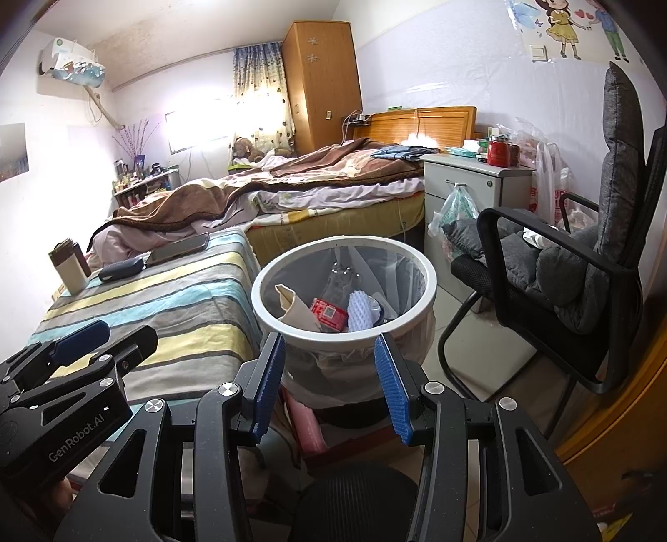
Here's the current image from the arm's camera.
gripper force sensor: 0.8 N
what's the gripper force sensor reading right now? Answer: it's reading 0.8 N.
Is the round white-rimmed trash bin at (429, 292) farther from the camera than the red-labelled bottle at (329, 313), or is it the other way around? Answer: The red-labelled bottle.
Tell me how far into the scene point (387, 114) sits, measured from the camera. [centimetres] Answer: 160.4 cm.
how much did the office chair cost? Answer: can't tell from a photo
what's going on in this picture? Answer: a black gripper with blue pads is held in front of a lined trash bin in a cluttered bedroom.
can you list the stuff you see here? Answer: there's a bed, a trash bin, a black chair, a grey cabinet, a wooden wardrobe, a patterned curtain and a striped cloth.
